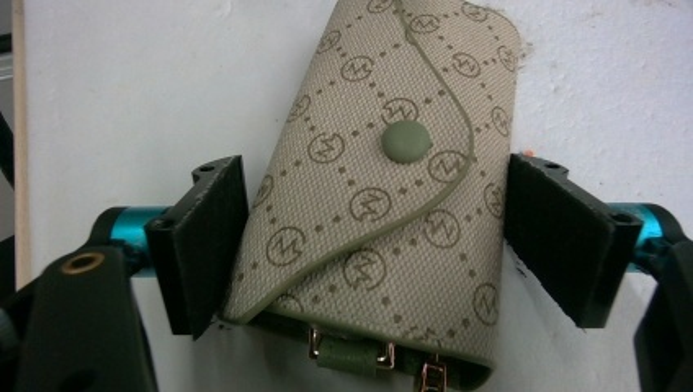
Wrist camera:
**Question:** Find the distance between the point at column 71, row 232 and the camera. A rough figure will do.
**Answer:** 11 centimetres

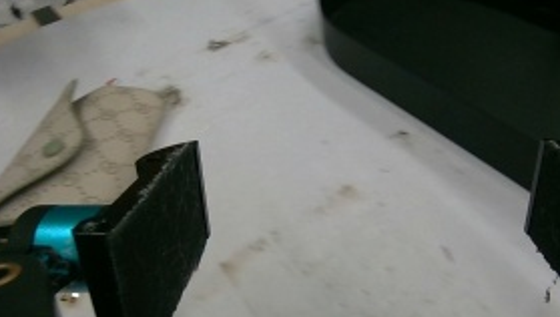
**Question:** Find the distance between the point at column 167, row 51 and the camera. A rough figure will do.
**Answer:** 35 centimetres

